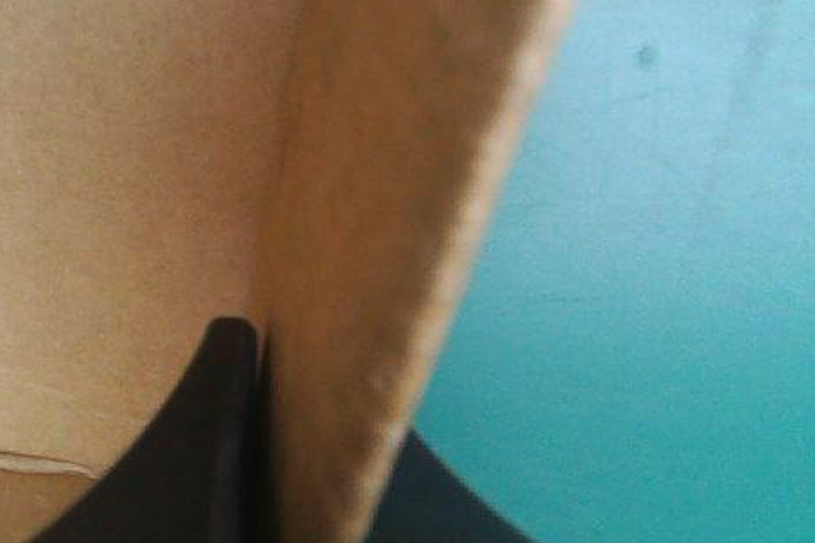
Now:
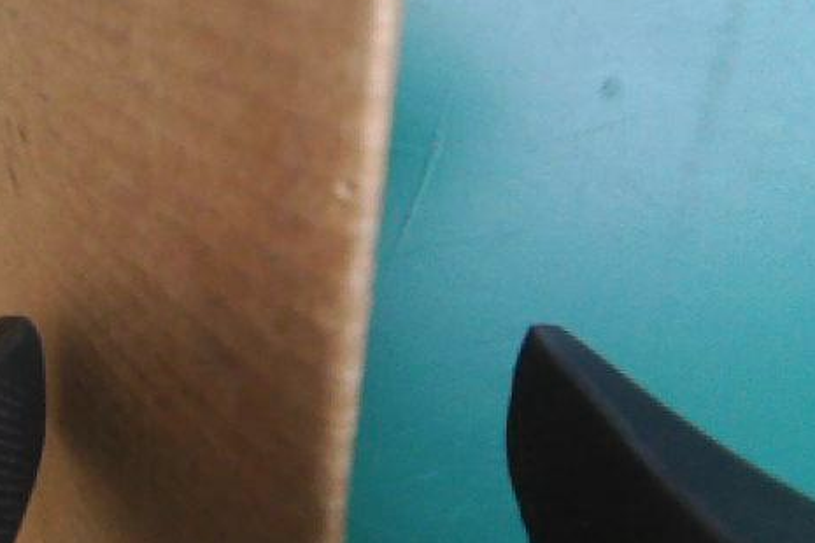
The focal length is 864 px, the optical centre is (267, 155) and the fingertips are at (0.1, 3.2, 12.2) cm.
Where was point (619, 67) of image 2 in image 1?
[656, 35]
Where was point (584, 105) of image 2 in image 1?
[619, 73]
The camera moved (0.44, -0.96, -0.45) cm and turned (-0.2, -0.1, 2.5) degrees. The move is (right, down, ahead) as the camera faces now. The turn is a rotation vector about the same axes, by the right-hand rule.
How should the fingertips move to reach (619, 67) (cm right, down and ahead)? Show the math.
In image 1: (656, 35)
Lens distortion: small
Corrected for the turn = (656, 35) rotated by (0.2, 0.1, -2.5) degrees = (652, 15)
Parallax in y = 15 - 67 = -52 px
Pixels from centre = 15 - 155 = -140 px
Depth = (focal length * move down - pixels from centre * move ahead) / parallax = (864 * (-0.96) - (-140) * (-0.45)) / (-52) = (-829.44 - 63) / (-52) = -892.44 / (-52) = 17.2 cm
Right of the camera = (x - centre x) * depth / focal length = (619 - 267) * 17.2 / 864 = 7.0 cm
Down from the camera = (y - centre y) * depth / focal length = (67 - 155) * 17.2 / 864 = -1.8 cm
Offset = (right, down, depth) - fingertips = (7.0, -1.8, 17.2) - (0.1, 3.2, 12.2) = (6.9, -5.0, 5.0) cm
Is that point where the fingertips would close? no
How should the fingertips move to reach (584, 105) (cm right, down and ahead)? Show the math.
In image 1: (619, 73)
Lens distortion: small
Corrected for the turn = (619, 73) rotated by (0.2, 0.1, -2.5) degrees = (617, 55)
Parallax in y = 55 - 105 = -50 px
Pixels from centre = 55 - 155 = -100 px
Depth = (focal length * move down - pixels from centre * move ahead) / parallax = (864 * (-0.96) - (-100) * (-0.45)) / (-50) = (-829.44 - 45) / (-50) = -874.44 / (-50) = 17.5 cm
Right of the camera = (x - centre x) * depth / focal length = (584 - 267) * 17.5 / 864 = 6.4 cm
Down from the camera = (y - centre y) * depth / focal length = (105 - 155) * 17.5 / 864 = -1.0 cm
Offset = (right, down, depth) - fingertips = (6.4, -1.0, 17.5) - (0.1, 3.2, 12.2) = (6.3, -4.2, 5.3) cm
Is that point where the fingertips would close? no
